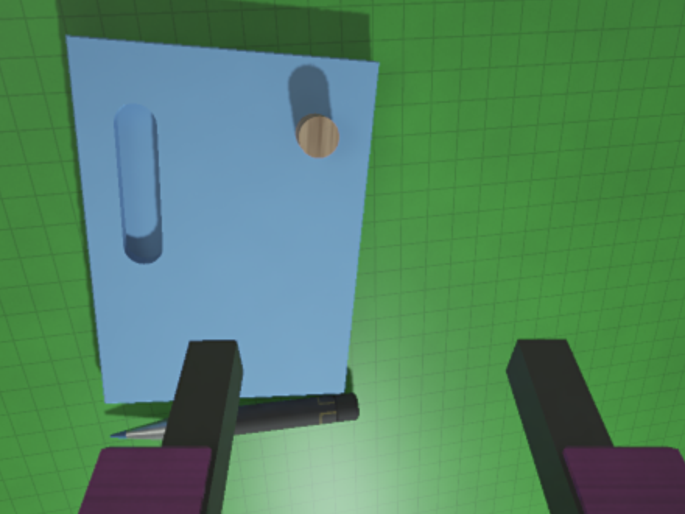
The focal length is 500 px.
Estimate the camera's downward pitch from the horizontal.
65 deg.
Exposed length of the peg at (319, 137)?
0.4 inches.
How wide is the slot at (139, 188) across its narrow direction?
0.6 inches.
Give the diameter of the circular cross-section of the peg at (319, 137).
0.6 inches.
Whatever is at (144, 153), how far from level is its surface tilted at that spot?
0 deg.
